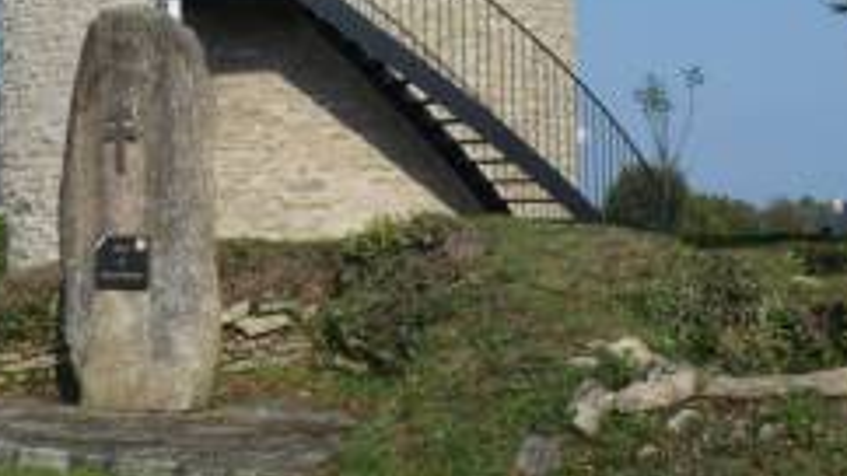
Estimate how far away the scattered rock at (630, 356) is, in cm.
1005.5
